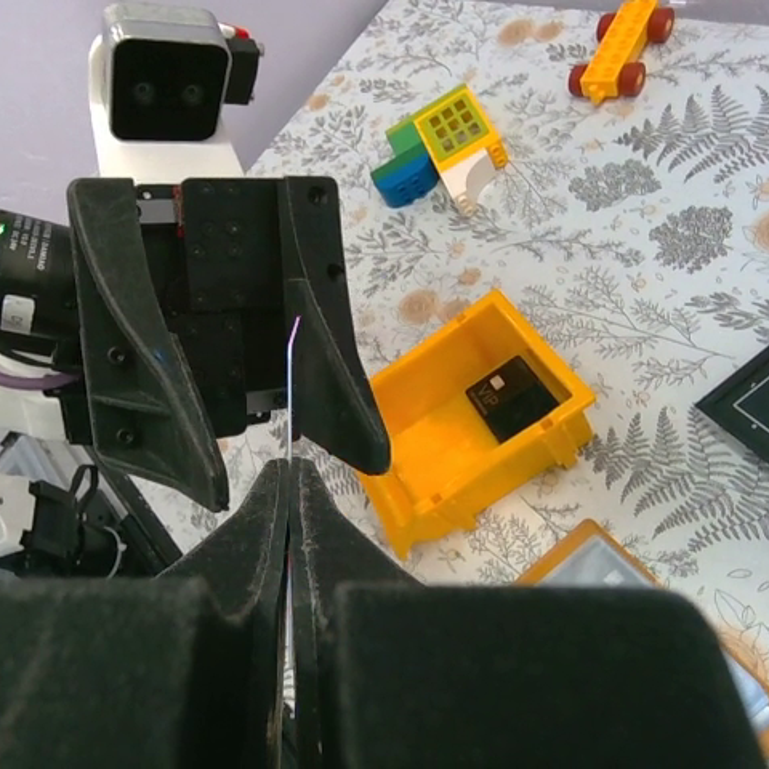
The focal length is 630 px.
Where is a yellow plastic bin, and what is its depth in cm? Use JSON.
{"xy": [426, 399], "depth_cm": 53.1}
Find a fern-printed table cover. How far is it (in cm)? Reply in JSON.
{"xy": [643, 223], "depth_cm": 52.0}
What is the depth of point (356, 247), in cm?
68.7
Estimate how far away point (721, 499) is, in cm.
40.9
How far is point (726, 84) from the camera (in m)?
0.534
